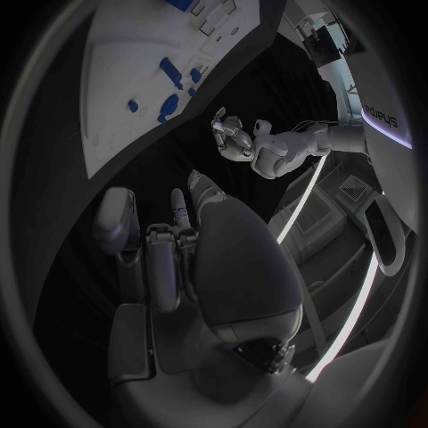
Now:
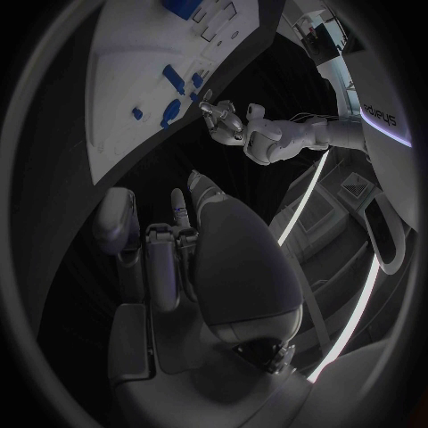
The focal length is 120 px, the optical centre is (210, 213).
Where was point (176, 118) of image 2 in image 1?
[174, 114]
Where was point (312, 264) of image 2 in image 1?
[309, 265]
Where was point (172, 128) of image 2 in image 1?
[170, 124]
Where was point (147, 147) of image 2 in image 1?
[144, 142]
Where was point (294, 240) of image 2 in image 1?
[292, 241]
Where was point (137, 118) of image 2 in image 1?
[133, 110]
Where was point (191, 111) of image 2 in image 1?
[189, 107]
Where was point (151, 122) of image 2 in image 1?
[148, 117]
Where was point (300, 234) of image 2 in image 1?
[297, 236]
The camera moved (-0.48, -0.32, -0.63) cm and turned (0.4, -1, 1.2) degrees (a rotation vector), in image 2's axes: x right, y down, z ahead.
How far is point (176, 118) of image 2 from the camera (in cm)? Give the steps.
Same point in image 1: (174, 114)
Lens distortion: too large to triangulate
Estimated depth ≈ 37.8 cm
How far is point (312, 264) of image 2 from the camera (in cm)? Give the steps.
Same point in image 1: (309, 265)
Lens distortion: too large to triangulate
Estimated depth ≈ 157.3 cm
